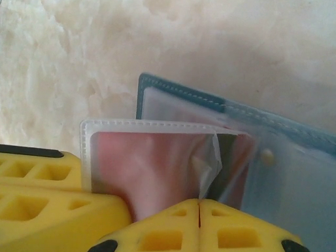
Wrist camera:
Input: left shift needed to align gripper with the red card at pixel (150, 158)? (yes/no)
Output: yes
